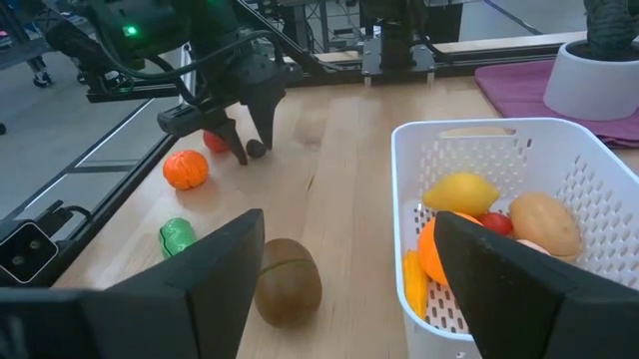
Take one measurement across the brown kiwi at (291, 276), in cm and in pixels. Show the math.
True size: about 6.0 cm
Edges: (283, 326), (297, 242)
Apparent size = sqrt((297 - 283)^2 + (326 - 242)^2) = 85 px
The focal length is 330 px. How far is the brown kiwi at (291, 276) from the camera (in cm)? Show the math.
Distance = focal length * true size / apparent size = 330 * 6.0 / 85 = 23.3 cm
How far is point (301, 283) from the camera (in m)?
0.228
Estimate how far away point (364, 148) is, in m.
0.421
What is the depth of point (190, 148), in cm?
47.7
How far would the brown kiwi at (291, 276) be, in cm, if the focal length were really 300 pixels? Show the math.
Distance = focal length * true size / apparent size = 300 * 6.0 / 85 = 21.2 cm
